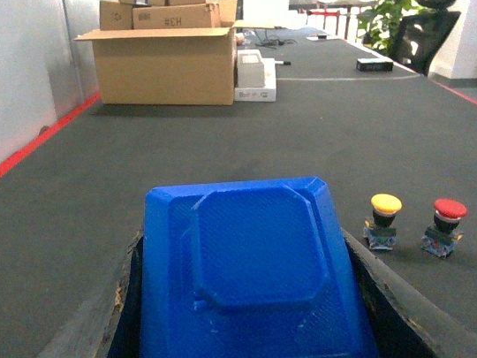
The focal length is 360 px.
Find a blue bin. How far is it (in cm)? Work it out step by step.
Location: (249, 276)
Endpoints: (143, 267), (351, 267)
Apparent size = 351 − 143 = 208 px
Real size ≈ 4.4 cm
Depth = focal length × real size ÷ apparent size = 360 × 4.4 ÷ 208 = 7.6 cm
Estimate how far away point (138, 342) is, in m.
0.060
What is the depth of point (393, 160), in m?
0.786
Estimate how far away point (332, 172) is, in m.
0.744
